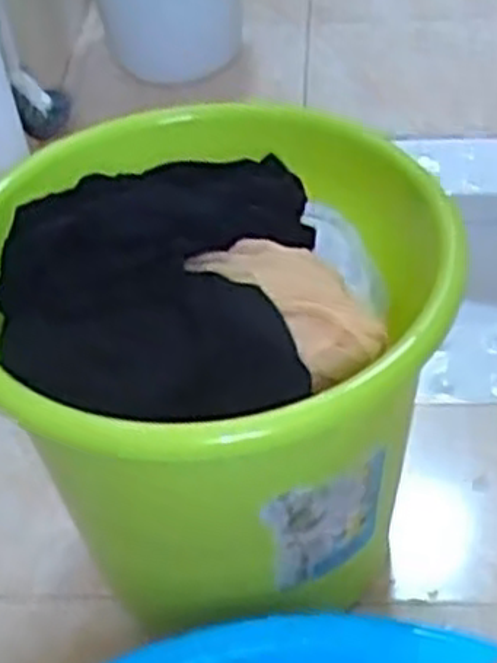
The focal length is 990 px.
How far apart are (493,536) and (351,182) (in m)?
0.307

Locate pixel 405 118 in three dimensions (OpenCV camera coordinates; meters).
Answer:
(0.209, -0.282, 1.310)

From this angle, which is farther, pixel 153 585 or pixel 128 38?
pixel 128 38

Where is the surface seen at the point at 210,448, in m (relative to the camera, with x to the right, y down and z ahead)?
(-0.019, 0.060, 0.510)

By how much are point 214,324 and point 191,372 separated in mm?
32

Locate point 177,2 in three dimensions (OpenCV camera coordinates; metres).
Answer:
(-0.083, -0.387, 1.185)

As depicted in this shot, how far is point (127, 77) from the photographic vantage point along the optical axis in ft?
4.427

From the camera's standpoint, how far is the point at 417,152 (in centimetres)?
115.5

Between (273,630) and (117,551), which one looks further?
(117,551)

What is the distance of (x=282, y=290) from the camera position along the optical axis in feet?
1.930

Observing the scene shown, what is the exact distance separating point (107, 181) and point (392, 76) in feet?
2.329

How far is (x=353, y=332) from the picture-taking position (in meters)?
0.565

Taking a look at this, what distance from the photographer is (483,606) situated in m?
0.737

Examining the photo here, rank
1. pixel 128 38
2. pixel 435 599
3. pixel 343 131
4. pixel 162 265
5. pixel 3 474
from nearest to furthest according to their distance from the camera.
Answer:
1. pixel 162 265
2. pixel 343 131
3. pixel 435 599
4. pixel 3 474
5. pixel 128 38

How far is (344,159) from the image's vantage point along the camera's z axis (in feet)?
2.228

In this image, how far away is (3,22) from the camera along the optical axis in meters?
1.038

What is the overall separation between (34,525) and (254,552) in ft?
0.890

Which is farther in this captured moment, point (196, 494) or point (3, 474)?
point (3, 474)

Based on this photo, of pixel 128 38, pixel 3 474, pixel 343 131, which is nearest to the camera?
pixel 343 131

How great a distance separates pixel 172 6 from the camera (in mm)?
1194

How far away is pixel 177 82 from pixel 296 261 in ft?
2.482

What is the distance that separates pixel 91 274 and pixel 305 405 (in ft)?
0.513

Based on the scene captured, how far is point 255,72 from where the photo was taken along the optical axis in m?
1.296
